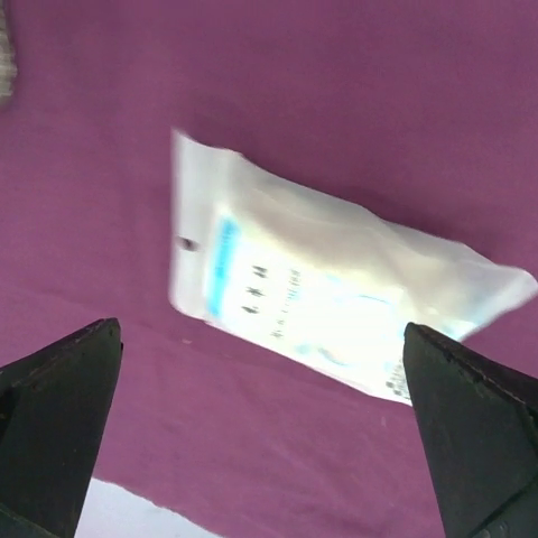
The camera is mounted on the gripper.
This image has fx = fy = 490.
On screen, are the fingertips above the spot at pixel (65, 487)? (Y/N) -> Y
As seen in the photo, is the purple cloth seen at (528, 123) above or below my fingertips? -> above
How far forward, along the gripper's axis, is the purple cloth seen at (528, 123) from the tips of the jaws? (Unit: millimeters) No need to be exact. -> 84 millimetres
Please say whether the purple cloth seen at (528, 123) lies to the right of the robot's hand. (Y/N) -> Y
